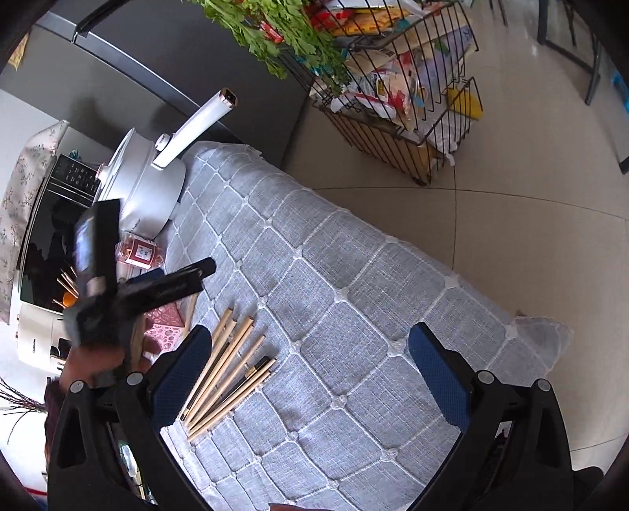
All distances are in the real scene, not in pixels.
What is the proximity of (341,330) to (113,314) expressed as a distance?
7.59 inches

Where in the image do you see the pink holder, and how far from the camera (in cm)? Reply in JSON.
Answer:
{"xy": [165, 322], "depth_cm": 32.1}

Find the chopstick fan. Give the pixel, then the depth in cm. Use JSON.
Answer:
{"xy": [232, 370], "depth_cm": 26.9}

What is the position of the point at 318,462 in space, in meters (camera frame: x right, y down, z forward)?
(0.008, 0.199, 0.176)

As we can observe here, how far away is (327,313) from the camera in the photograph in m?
0.22

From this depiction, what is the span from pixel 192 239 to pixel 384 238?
32.9 centimetres

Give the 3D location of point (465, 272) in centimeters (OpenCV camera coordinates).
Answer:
(32.6, 2.7, 43.5)

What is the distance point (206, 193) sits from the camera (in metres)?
0.41

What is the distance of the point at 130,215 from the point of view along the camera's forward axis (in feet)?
1.25

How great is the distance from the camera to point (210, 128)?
538mm

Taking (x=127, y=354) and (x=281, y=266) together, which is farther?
(x=281, y=266)

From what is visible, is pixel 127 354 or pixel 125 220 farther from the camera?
pixel 125 220

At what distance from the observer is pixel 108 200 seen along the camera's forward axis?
140 mm

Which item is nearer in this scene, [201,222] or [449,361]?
[449,361]

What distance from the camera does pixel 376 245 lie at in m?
0.22

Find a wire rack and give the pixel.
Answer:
(393, 98)

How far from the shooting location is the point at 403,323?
0.18 metres

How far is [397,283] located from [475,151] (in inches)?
20.80

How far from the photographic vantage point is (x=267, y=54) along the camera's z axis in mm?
200

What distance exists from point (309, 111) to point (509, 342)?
3.043 ft

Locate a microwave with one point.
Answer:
[59, 204]
